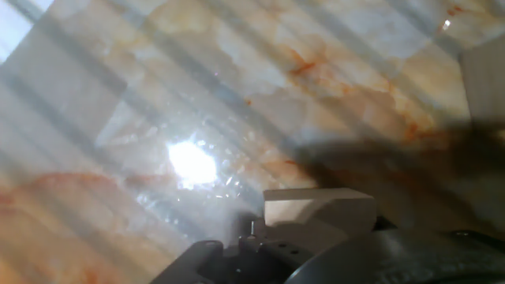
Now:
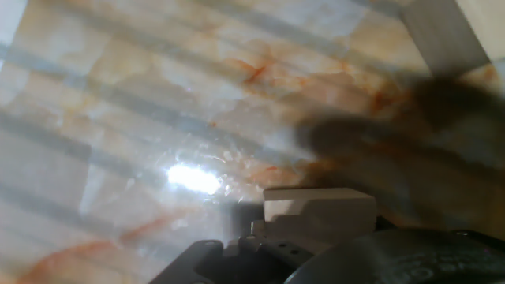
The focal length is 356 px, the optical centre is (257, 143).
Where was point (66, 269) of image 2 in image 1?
[65, 192]
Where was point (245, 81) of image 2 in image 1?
[292, 71]
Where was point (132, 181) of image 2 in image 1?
[155, 129]
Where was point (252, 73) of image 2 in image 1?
[301, 66]
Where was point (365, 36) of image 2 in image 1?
[419, 66]
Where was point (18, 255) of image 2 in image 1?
[24, 163]
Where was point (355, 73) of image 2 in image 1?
[398, 98]
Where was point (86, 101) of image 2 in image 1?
[136, 40]
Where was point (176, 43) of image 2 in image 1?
[238, 14]
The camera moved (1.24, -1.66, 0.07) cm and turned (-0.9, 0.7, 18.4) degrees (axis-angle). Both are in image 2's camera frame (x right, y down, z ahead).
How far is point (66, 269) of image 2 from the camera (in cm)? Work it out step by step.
Match in image 1: (65, 192)
Lens distortion: small
With the camera's turn undone = (65, 192) rotated by (0.9, -0.7, -18.4) degrees = (85, 246)
Disparity in y = 246 − 269 = -23 px
Pixels from centre = 246 − 143 = 103 px
Depth = (focal length × move down − pixels from centre × move ahead) / disparity = (356 × (-1.66) − 103 × 0.07) / (-23) = (-590.96 − 7.21) / (-23) = -598.17 / (-23) = 26.0 cm
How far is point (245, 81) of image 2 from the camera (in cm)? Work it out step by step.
Match in image 1: (292, 71)
Lens distortion: small
With the camera's turn undone = (292, 71) rotated by (0.9, -0.7, -18.4) degrees = (262, 59)
Disparity in y = 59 − 81 = -22 px
Pixels from centre = 59 − 143 = -84 px
Depth = (focal length × move down − pixels from centre × move ahead) / disparity = (356 × (-1.66) − (-84) × 0.07) / (-22) = (-590.96 − (-5.88)) / (-22) = -585.08 / (-22) = 26.6 cm
